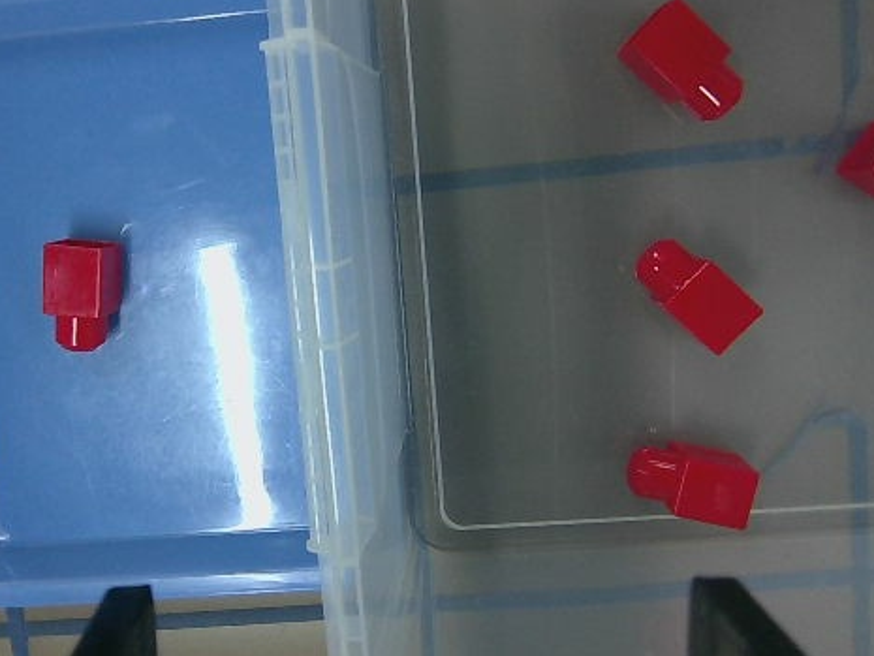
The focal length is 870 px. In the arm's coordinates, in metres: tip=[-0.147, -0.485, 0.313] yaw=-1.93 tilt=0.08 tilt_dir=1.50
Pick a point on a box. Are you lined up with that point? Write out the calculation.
Box: pixel (480, 171)
Where the gripper would land: (415, 319)
Error right in the picture ≈ 0.034 m
Error up in the picture ≈ 0.078 m
Picture right, in the arm's axes = (cos(yaw), sin(yaw)) = (cos(-1.93), sin(-1.93)) = (-0.352, -0.936)
Picture up, in the arm's axes = (-sin(yaw), cos(yaw)) = (0.936, -0.352)
Move = error right × picture right + error up × picture up = 0.034 × (-0.352, -0.936) + 0.078 × (0.936, -0.352) = (0.061, -0.059) m
Goal = tip + move = (-0.147, -0.485) + (0.061, -0.059) = (-0.086, -0.544) m
Distance to move = √(0.061² + (-0.059)²) = 0.085 m
Lined up (within 0.02 m)? 0.085 ≥ 0.02, so no
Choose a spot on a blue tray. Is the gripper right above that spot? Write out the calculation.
Blue tray: pixel (32, 109)
Where the gripper would land: (415, 319)
Error right in the picture ≈ -0.208 m
Error up in the picture ≈ 0.114 m
Picture right, in the arm's axes = (cos(yaw), sin(yaw)) = (cos(-1.93), sin(-1.93)) = (-0.352, -0.936)
Picture up, in the arm's axes = (-sin(yaw), cos(yaw)) = (0.936, -0.352)
Move = error right × picture right + error up × picture up = -0.208 × (-0.352, -0.936) + 0.114 × (0.936, -0.352) = (0.180, 0.155) m
Goal = tip + move = (-0.147, -0.485) + (0.180, 0.155) = (0.033, -0.330) m
Distance to move = √(0.180² + 0.155²) = 0.238 m
Lined up (within 0.02 m)? 0.238 ≥ 0.02, so no
